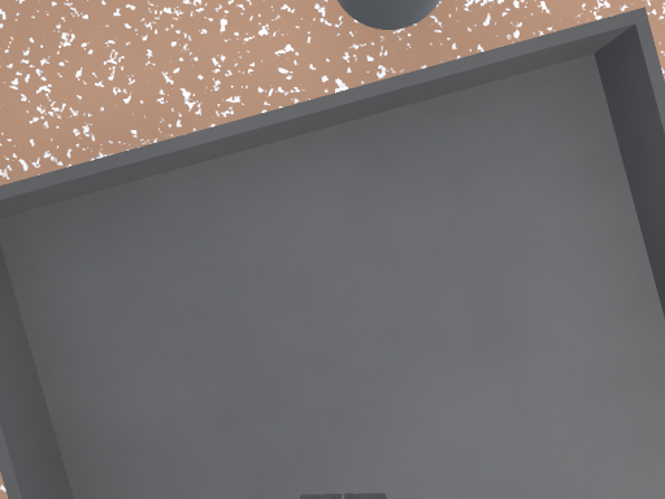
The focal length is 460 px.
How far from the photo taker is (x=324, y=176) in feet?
0.645

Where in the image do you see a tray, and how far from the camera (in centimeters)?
[356, 293], 19.7 centimeters

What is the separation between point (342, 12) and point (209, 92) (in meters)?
0.068

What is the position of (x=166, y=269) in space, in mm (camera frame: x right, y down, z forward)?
(-72, 9, 197)

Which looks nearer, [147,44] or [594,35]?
[594,35]

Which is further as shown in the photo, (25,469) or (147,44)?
(147,44)

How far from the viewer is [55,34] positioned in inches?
7.81

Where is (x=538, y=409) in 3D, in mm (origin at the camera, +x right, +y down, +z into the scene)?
(90, 70, 198)

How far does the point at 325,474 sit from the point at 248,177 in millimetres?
133

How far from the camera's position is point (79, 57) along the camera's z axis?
0.651 feet

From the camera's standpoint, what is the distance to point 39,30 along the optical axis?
0.650ft

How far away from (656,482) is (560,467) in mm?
43

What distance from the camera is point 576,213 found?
0.197m

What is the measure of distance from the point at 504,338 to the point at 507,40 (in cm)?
13.0

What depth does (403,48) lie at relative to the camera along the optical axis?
0.653ft

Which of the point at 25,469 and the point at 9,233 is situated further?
the point at 9,233

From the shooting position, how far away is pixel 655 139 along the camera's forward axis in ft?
0.576

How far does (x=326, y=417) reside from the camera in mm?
198
